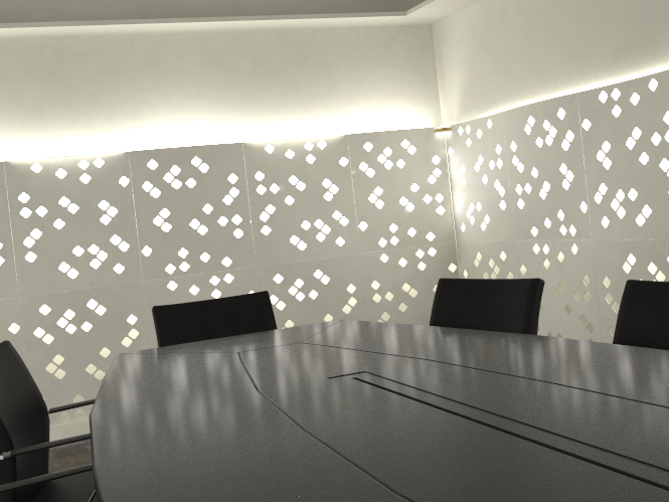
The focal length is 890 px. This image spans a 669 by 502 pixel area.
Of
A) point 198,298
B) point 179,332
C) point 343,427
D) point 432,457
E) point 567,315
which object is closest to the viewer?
point 432,457

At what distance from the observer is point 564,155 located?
408 centimetres

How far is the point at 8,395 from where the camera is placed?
2.24m

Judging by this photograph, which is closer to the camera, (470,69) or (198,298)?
(198,298)

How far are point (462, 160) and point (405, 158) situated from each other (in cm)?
31

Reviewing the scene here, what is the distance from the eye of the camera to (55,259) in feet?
14.0

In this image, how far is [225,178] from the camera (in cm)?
458

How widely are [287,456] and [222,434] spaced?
213 mm

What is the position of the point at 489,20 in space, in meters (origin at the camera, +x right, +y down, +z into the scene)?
(0.80, -1.20, 4.64)

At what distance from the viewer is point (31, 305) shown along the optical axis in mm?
4223

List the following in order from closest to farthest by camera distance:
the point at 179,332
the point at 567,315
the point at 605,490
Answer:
the point at 605,490 → the point at 179,332 → the point at 567,315

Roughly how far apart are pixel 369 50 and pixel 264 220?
3.79ft

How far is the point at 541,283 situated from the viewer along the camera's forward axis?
8.55ft

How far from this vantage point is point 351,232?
15.9 ft

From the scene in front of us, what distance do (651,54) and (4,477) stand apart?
9.47 feet

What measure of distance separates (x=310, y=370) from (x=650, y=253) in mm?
2084

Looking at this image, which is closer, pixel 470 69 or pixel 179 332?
pixel 179 332

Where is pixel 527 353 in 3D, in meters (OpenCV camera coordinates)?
(0.42, 0.23, 1.99)

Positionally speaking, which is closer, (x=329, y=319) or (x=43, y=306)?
(x=43, y=306)

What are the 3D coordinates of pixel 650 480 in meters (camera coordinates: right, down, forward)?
(0.38, 0.27, 1.10)

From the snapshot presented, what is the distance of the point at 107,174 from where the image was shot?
172 inches

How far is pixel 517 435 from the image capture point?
1358 mm

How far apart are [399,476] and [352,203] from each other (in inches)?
145
